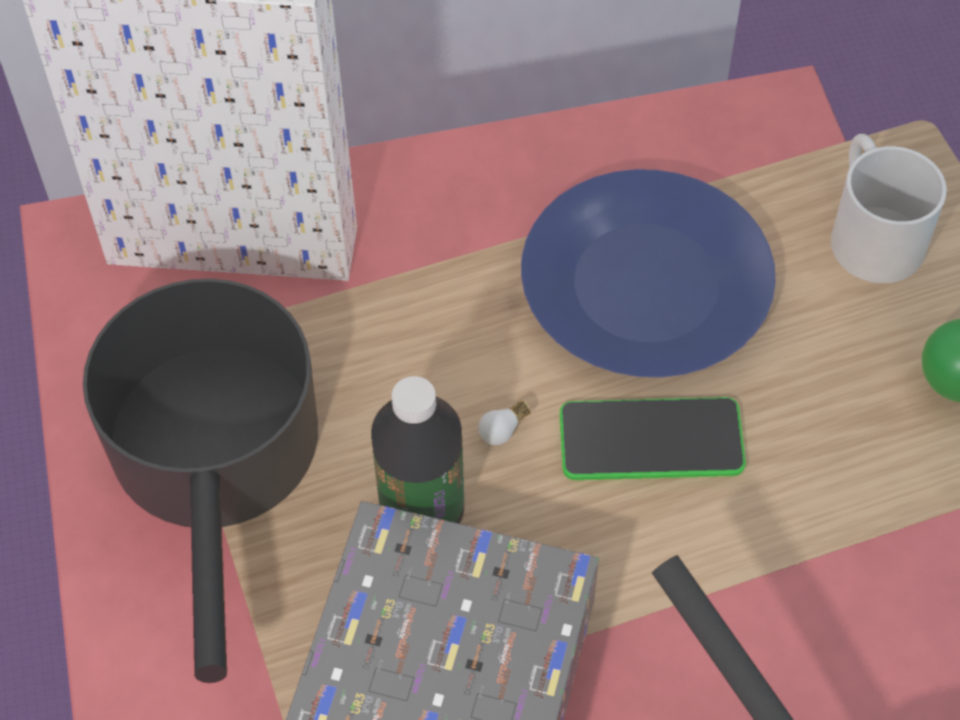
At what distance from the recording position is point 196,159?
1.359m

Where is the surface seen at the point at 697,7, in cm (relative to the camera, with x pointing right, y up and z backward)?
(22.3, 36.2, -181.9)

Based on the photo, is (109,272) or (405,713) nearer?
(405,713)

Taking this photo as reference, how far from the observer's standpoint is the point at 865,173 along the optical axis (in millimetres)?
1466

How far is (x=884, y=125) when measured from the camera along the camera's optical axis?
93.43 inches

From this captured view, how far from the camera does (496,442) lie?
1.380 metres

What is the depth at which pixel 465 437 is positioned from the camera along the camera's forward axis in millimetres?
1399

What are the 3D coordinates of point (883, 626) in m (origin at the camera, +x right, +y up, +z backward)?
(0.299, -0.197, -1.312)

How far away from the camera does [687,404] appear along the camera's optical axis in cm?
140.4

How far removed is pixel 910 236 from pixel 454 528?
45.0 centimetres

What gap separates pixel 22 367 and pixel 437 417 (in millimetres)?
1079

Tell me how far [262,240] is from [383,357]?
13.7 centimetres

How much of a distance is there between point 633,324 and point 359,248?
9.52 inches

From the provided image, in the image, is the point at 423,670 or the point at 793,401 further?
the point at 793,401

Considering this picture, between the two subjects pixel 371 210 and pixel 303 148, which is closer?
pixel 303 148

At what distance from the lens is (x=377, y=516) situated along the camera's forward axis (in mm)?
1277

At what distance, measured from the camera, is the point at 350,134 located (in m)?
1.867
